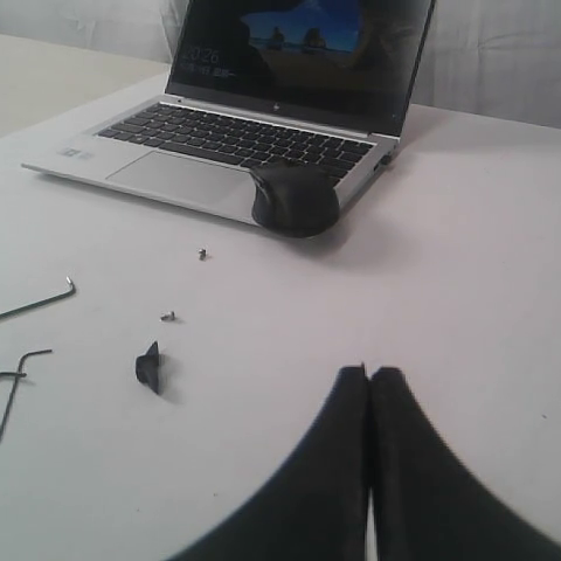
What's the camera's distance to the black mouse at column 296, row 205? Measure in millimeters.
438 millimeters

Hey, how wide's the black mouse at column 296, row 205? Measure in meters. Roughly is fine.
0.06 meters

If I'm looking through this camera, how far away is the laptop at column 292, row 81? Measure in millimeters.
637 millimeters

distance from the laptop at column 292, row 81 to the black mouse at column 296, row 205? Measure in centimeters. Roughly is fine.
25 centimeters

